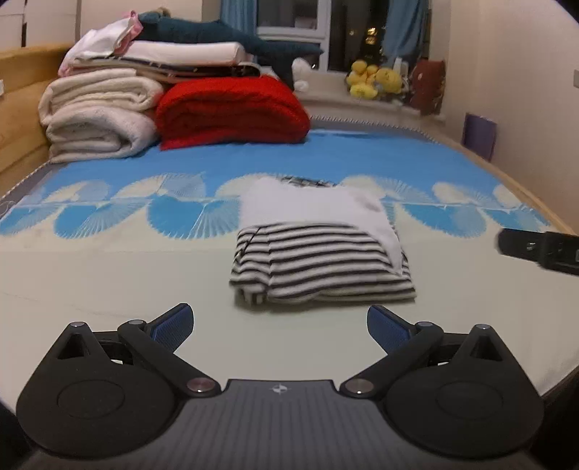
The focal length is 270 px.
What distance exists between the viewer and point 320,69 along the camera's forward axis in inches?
76.10

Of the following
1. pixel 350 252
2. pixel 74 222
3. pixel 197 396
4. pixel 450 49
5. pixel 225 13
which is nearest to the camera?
pixel 197 396

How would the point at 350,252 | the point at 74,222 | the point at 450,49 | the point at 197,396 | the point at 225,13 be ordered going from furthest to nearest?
1. the point at 225,13
2. the point at 450,49
3. the point at 74,222
4. the point at 350,252
5. the point at 197,396

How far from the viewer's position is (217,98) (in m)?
0.827

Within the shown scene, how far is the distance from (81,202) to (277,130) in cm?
71.6

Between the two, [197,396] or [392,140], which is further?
[392,140]

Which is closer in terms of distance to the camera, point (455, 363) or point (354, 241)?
point (455, 363)

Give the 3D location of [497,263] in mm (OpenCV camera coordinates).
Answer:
(466, 48, 454)

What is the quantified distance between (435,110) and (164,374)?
181.3 cm

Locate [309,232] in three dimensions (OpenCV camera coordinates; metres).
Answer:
(0.036, -0.013, 0.383)

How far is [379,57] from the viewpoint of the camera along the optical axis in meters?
1.700

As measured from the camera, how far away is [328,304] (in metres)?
0.372

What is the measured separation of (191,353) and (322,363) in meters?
0.161

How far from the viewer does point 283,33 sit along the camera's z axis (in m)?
1.711

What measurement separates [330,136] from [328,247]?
89.0 cm

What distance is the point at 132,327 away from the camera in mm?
86

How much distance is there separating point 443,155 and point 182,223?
1.133m

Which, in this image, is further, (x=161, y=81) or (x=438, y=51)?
(x=438, y=51)

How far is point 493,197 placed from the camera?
2.388ft

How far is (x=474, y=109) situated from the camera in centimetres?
122.5

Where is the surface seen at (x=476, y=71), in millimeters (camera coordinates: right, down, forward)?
(1206, -1066, 1109)

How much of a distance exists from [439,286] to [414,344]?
0.395 m

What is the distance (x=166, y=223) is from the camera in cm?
52.4
